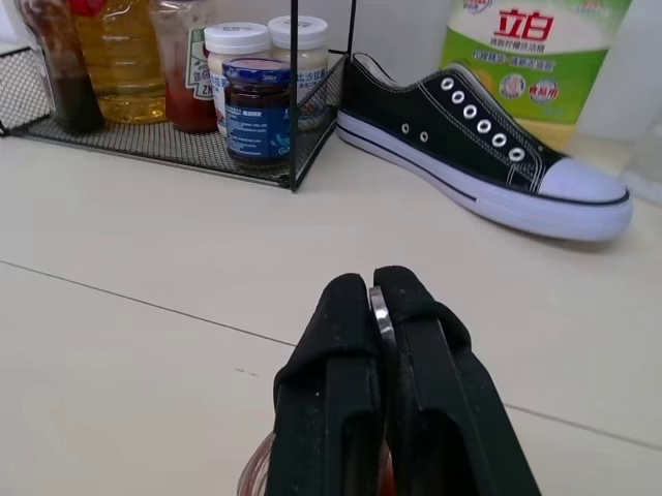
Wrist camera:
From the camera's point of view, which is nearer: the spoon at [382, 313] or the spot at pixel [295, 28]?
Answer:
spoon at [382, 313]
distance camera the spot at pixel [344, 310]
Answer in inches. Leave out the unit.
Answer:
3.0
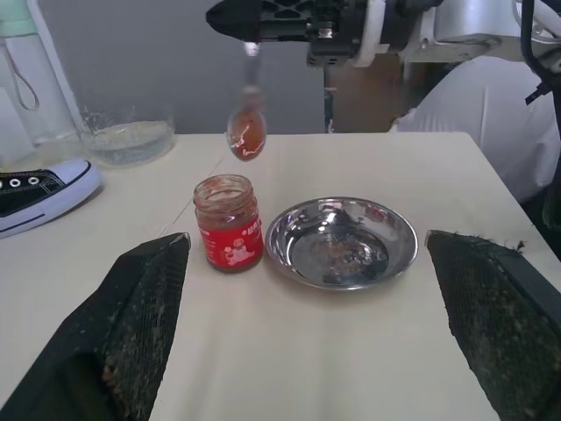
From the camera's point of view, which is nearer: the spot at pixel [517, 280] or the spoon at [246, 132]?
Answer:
spot at pixel [517, 280]
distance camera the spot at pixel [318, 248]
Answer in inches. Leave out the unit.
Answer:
13.4
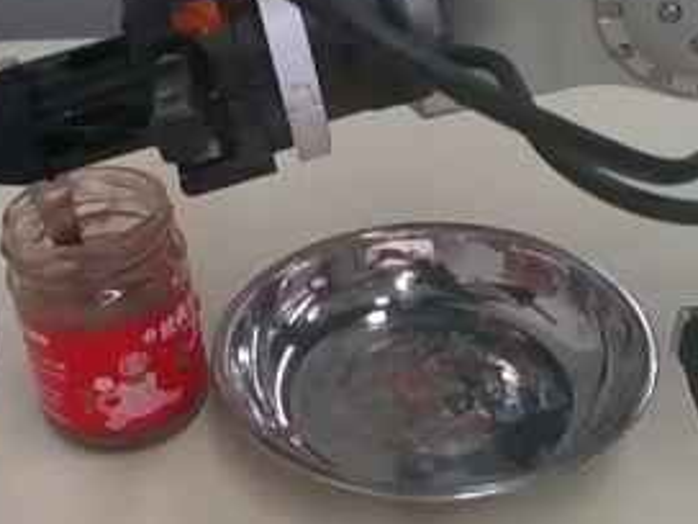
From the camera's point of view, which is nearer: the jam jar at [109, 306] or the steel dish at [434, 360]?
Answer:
jam jar
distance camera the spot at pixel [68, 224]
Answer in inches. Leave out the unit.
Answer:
11.9
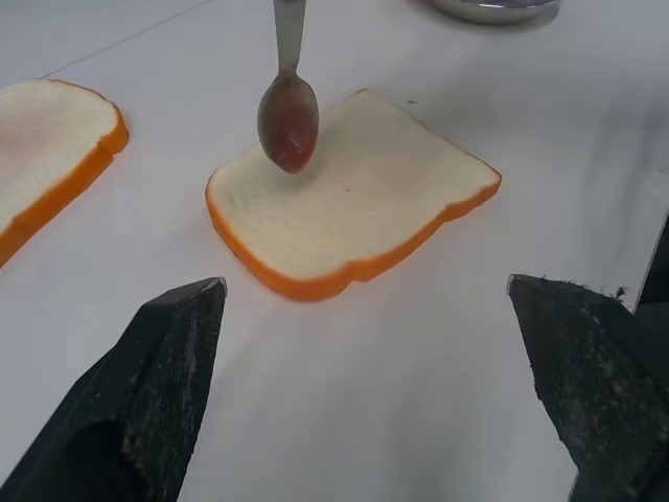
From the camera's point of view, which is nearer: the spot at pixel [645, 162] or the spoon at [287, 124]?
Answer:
spoon at [287, 124]
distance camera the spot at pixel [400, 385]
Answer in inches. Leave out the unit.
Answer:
6.2
